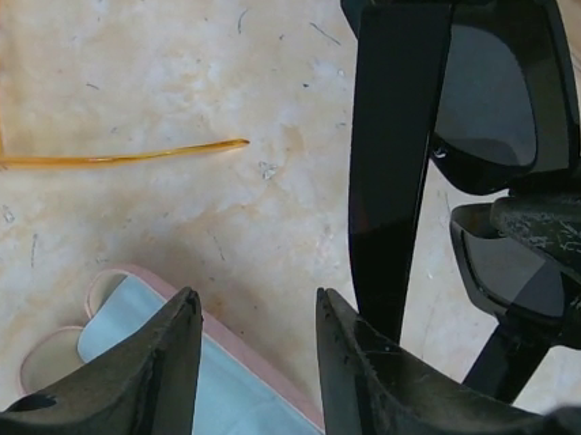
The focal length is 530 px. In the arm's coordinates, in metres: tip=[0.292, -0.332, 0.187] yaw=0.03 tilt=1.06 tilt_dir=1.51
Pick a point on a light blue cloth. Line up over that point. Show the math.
Light blue cloth: pixel (251, 434)
Going straight down, the gripper lands at: (219, 319)
Offset right in the image: about 0.017 m
Offset up in the image: about -0.064 m
Image right, in the arm's axes = (cos(yaw), sin(yaw)) = (cos(0.03), sin(0.03)) = (1.000, 0.030)
Image up, in the arm's axes = (-sin(yaw), cos(yaw)) = (-0.030, 1.000)
Move = offset right * image right + offset up * image up = 0.017 * (1.000, 0.030) + (-0.064) * (-0.030, 1.000) = (0.019, -0.063) m
Goal = tip + move = (0.292, -0.332) + (0.019, -0.063) = (0.311, -0.395) m
Distance to move = sqrt(0.019^2 + (-0.063)^2) = 0.066 m
Lined up to begin with (within 0.02 m)? 0.066 >= 0.02, so no
